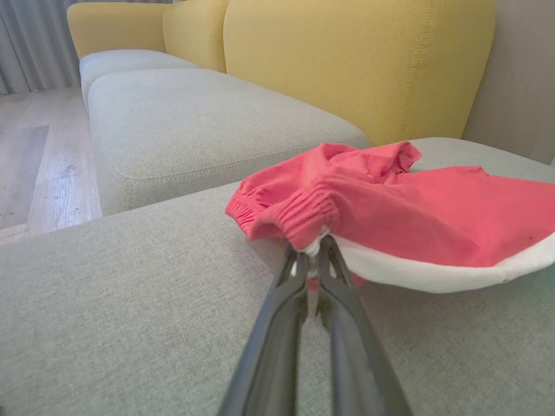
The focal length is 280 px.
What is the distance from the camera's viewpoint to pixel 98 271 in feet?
0.716

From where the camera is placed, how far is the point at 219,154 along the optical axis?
51.6 cm

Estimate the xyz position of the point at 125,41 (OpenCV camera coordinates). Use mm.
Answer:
(-1092, -1207, 2185)

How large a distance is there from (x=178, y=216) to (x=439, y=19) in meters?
0.636

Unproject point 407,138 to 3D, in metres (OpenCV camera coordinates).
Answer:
(0.319, -0.170, 0.668)

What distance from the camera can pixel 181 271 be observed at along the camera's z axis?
21.0 centimetres

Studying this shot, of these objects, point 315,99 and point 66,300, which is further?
point 315,99

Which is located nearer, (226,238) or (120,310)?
(120,310)

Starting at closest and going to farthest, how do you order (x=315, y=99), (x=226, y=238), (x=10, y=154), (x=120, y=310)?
(x=120, y=310)
(x=226, y=238)
(x=315, y=99)
(x=10, y=154)

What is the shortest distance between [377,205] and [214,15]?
159.8 centimetres

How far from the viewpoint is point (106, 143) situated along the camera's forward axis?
591 millimetres

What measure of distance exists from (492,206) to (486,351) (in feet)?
0.457

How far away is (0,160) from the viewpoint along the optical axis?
53.67 inches

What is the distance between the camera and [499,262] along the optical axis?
6.53 inches

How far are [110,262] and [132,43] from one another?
2.511m

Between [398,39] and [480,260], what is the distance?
59.4cm

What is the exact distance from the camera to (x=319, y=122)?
65.8 centimetres

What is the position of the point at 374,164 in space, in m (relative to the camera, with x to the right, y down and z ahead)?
(0.106, -0.048, 0.301)

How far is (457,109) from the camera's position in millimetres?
691

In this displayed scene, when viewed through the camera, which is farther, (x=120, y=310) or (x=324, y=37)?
(x=324, y=37)

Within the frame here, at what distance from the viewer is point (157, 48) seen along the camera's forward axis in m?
2.269

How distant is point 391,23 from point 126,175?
0.608 metres

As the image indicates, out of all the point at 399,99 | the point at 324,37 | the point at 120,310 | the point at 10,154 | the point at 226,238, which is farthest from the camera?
the point at 10,154
